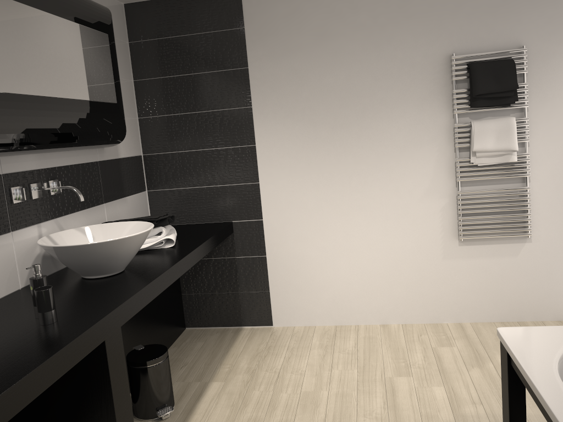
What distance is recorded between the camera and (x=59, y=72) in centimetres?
233

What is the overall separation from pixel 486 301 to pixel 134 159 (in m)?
2.76

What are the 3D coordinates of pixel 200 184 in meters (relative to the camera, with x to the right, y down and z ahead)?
(-0.62, -0.08, 3.70)

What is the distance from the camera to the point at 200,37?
3543mm

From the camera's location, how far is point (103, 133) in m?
2.80

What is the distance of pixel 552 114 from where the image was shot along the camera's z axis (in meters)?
3.24

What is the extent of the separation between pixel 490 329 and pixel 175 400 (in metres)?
2.16

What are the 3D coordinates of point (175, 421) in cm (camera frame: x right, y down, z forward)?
(-57, 121, 261)

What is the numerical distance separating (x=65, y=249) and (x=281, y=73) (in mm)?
1954

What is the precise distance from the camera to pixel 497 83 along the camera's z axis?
315cm

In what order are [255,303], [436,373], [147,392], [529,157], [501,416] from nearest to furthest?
1. [501,416]
2. [147,392]
3. [436,373]
4. [529,157]
5. [255,303]

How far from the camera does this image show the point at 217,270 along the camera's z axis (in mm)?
3774

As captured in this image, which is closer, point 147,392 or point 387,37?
point 147,392

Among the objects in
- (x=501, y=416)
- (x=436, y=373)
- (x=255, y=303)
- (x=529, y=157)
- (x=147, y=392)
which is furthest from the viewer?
(x=255, y=303)

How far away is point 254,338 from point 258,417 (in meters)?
1.02

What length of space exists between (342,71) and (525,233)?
168 centimetres

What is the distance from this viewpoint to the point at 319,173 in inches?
140

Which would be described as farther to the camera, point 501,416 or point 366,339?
point 366,339

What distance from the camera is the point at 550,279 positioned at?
134 inches

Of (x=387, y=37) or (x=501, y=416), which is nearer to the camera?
(x=501, y=416)

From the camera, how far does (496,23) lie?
3.22 metres

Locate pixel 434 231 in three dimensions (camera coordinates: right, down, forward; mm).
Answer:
(1087, 257, 3473)

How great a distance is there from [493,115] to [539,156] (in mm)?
416
